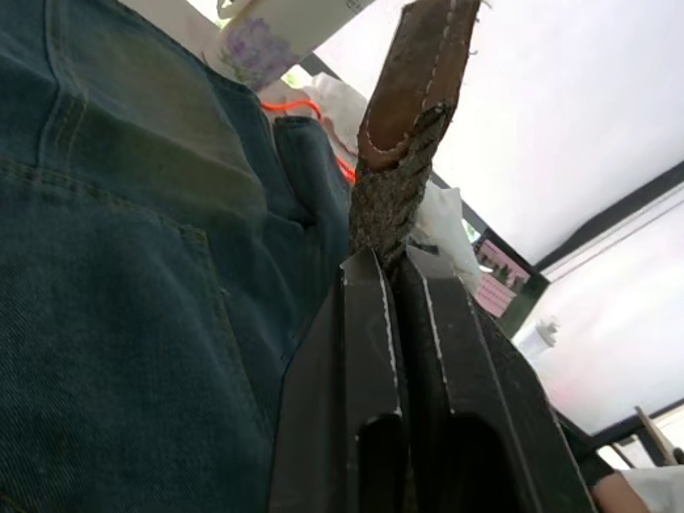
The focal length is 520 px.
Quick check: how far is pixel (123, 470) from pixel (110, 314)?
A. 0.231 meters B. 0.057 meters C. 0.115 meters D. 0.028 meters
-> B
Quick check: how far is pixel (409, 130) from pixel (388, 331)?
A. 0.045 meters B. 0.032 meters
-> A
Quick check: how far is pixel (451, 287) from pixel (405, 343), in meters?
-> 0.011 meters
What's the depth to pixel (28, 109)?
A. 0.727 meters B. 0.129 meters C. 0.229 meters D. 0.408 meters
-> C
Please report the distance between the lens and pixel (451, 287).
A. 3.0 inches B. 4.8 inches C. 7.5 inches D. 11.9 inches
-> A
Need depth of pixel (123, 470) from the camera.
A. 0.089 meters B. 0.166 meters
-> B
